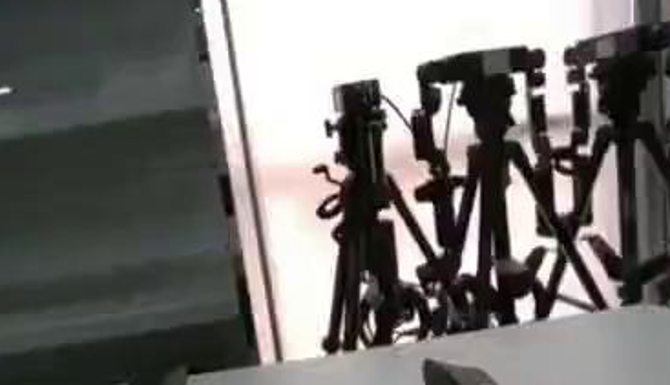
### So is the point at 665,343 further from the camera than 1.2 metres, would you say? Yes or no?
no

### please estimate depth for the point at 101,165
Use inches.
It's 52 inches away.

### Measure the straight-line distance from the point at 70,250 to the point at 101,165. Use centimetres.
Roughly 21 centimetres in a straight line.

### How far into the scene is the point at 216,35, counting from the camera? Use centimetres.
138 centimetres from the camera.

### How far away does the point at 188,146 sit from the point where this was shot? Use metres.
The point at 188,146 sits about 1.34 metres away.

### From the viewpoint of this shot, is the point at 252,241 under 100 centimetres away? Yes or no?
no

